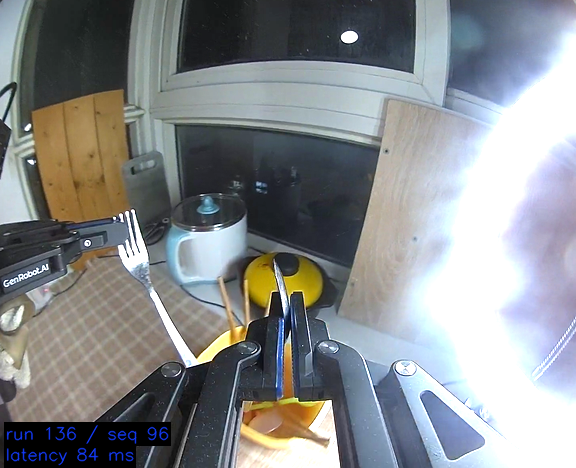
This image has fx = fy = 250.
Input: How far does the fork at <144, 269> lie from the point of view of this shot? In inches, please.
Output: 7.7 inches.
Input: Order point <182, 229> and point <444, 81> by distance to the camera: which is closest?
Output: Point <444, 81>.
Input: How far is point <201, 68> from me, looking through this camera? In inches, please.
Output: 18.9 inches.
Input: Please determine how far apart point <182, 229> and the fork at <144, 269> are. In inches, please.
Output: 10.8 inches.
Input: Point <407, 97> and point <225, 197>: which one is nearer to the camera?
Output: Point <407, 97>.
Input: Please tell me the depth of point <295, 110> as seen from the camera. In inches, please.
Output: 16.0 inches.
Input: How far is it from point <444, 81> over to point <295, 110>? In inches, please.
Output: 10.5 inches.
